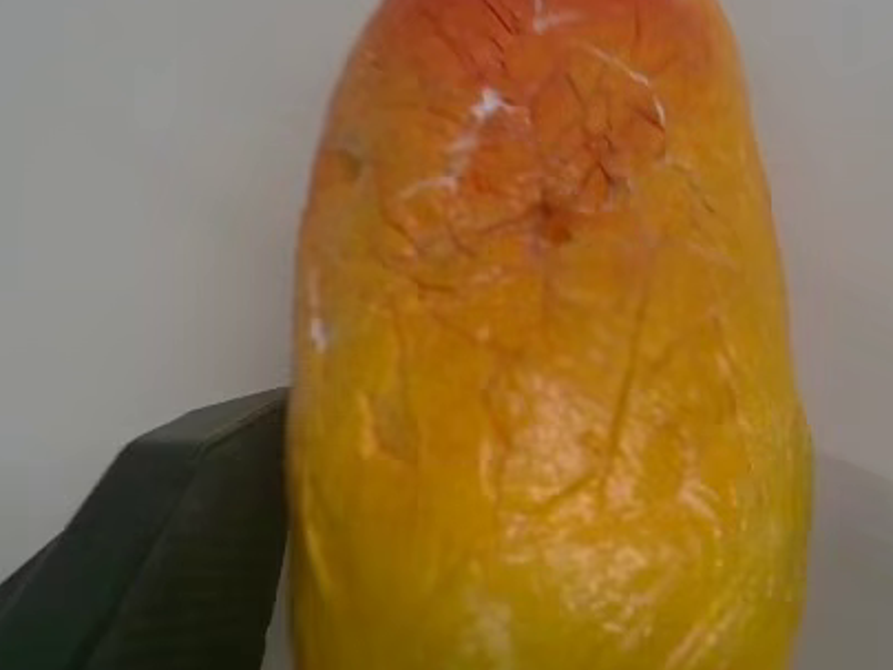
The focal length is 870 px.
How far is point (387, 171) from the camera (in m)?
0.077
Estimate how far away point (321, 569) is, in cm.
7.0
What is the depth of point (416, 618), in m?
0.065
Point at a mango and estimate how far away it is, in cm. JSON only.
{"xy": [549, 421], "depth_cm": 6.6}
